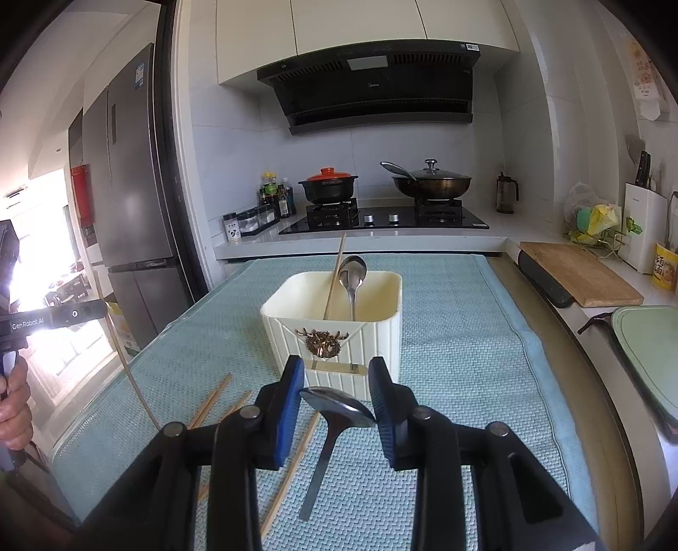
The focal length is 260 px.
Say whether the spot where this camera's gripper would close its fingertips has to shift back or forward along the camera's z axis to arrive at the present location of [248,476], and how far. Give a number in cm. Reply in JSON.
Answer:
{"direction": "back", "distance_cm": 7.9}

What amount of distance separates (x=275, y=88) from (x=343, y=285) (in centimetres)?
109.0

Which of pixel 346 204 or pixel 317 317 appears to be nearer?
pixel 317 317

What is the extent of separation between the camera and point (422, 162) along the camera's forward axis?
1098mm

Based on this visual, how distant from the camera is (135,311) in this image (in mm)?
1224

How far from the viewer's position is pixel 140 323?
125.7 centimetres

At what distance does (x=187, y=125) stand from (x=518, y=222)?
128.4 centimetres

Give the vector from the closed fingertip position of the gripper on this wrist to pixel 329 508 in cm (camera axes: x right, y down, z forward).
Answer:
(-0.6, 17.0, 5.8)

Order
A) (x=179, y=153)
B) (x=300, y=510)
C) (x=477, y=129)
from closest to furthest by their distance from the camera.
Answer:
1. (x=300, y=510)
2. (x=179, y=153)
3. (x=477, y=129)

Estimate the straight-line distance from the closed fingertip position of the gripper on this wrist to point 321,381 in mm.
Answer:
193

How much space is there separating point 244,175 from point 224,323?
2.782ft

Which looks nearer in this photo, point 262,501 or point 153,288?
point 262,501

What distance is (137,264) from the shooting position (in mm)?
1030

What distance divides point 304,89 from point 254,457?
1262mm

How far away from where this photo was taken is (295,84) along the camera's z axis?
0.866m

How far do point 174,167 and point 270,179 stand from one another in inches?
22.67

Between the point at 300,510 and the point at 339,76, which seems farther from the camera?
the point at 339,76

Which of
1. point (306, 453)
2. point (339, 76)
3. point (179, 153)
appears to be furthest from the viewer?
point (339, 76)

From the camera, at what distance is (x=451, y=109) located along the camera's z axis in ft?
2.847

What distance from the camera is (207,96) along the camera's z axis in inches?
28.98

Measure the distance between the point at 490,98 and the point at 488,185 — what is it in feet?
1.555

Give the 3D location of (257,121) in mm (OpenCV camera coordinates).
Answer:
(-411, -911, 1116)

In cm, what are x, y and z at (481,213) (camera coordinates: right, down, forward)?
(63.7, -34.7, 96.6)

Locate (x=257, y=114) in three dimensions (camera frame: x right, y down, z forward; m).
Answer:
(-0.412, -0.953, 1.108)

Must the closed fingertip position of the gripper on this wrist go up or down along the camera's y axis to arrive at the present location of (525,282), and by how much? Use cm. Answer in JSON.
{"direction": "up", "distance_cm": 6.2}

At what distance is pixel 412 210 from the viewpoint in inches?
42.09

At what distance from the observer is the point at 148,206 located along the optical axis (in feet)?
2.775
